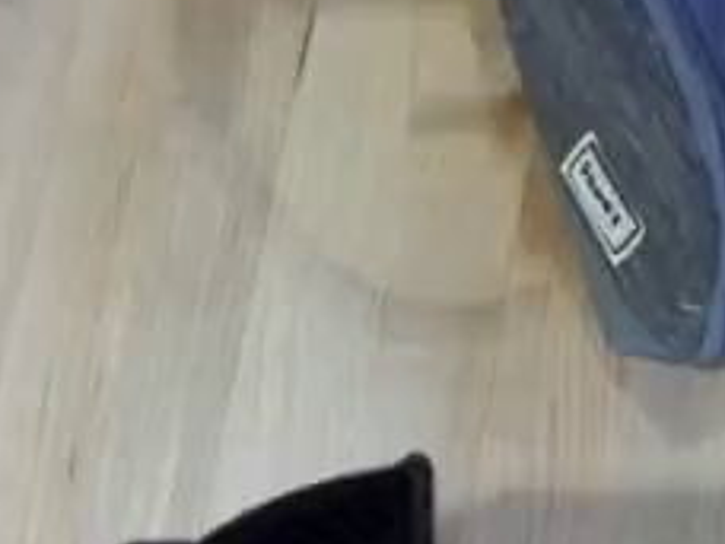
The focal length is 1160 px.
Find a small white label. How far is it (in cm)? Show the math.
Pixel: (583, 170)
Edge pixels: (574, 147), (630, 254)
Apparent size = √((630 − 574)² + (254 − 147)²) = 121 px
Actual size ≈ 3.8 cm
Distance = focal length × actual size ÷ apparent size = 1160 × 3.8 ÷ 121 = 36.4 cm
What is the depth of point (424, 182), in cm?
41.2
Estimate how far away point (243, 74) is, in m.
0.431
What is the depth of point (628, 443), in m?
0.386
